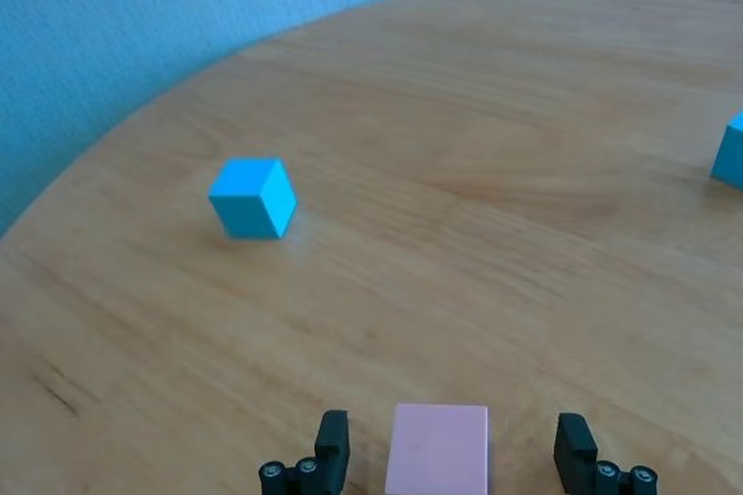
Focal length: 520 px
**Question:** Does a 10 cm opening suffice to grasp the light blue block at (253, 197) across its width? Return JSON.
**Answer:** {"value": true}

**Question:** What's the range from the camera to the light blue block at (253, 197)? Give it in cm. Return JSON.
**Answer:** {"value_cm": 25.6}

